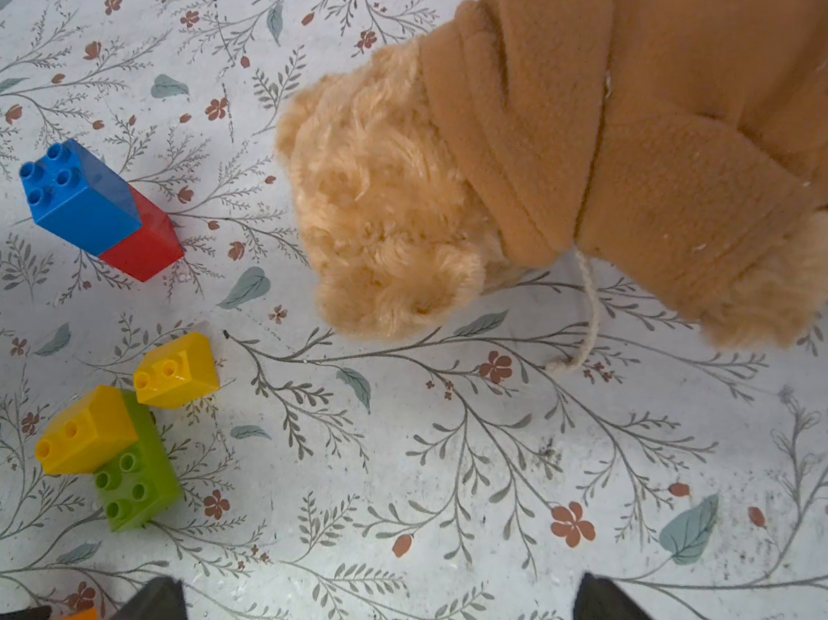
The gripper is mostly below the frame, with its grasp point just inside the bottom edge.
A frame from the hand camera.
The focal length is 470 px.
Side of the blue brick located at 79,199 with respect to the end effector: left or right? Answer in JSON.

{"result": "left"}

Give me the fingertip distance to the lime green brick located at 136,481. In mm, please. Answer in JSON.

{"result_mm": 198}

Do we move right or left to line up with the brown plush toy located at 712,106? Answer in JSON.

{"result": "right"}

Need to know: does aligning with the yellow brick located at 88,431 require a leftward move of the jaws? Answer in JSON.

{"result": true}

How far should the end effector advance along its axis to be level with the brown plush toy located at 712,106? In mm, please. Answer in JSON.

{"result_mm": 100}

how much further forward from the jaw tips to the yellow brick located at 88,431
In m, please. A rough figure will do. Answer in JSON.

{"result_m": 0.12}

